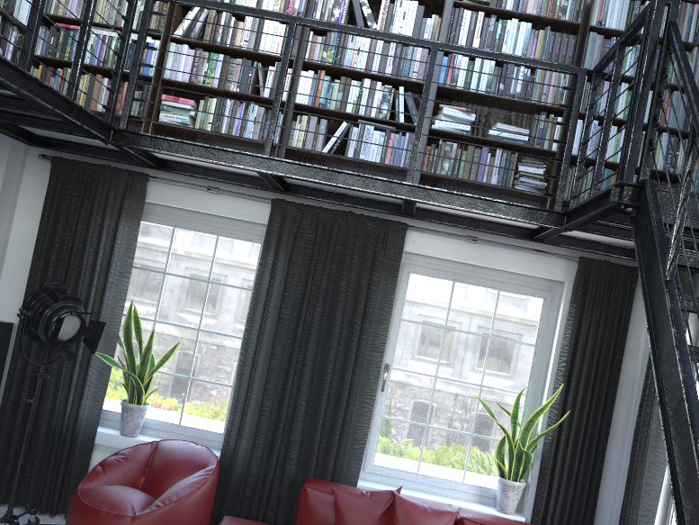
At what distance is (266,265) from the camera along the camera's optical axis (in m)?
5.39

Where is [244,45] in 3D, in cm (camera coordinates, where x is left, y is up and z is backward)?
(70, 144, -532)

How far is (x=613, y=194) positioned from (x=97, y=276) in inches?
139

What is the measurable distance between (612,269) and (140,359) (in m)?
3.19

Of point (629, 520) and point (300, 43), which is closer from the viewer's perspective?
point (629, 520)

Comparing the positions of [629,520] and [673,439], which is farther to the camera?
[629,520]

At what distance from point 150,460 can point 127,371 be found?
603 millimetres

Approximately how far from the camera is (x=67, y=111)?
404cm

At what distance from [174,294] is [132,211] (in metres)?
0.66

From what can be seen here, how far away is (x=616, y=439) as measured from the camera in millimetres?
5289

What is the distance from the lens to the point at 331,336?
530 centimetres

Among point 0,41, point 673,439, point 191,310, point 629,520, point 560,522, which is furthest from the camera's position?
point 191,310

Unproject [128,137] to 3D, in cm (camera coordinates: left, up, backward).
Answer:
(128, 72, -463)

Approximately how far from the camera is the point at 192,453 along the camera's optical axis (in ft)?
16.5

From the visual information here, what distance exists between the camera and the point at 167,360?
18.0 feet

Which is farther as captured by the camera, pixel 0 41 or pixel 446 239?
pixel 446 239

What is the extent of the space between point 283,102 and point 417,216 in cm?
117

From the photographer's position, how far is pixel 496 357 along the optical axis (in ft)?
18.1

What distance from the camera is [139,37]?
4.65m

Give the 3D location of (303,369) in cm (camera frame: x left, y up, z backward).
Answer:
(30, -71, -530)

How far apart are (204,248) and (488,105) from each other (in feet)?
7.26

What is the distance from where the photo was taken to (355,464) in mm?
5290

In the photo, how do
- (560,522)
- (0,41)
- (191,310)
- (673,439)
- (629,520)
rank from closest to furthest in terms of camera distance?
1. (673,439)
2. (0,41)
3. (629,520)
4. (560,522)
5. (191,310)
